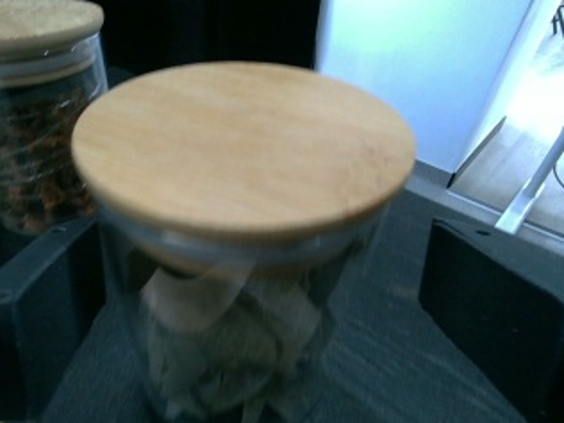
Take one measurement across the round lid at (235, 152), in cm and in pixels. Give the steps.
Physical span ≈ 6.2 cm
Edge pixels: (73, 144), (413, 161)
Span in pixels = √((413 − 73)² + (161 − 144)²) = 340 px
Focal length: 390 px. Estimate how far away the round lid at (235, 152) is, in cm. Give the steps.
Depth = focal length × physical span / span in pixels = 390 × 6.2 / 340 = 7.1 cm
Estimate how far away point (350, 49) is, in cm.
163.1
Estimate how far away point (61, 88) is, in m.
0.144
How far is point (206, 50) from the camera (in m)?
1.506
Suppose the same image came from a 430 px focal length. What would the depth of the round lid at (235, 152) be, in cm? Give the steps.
Depth = focal length × physical span / span in pixels = 430 × 6.2 / 340 = 7.8 cm
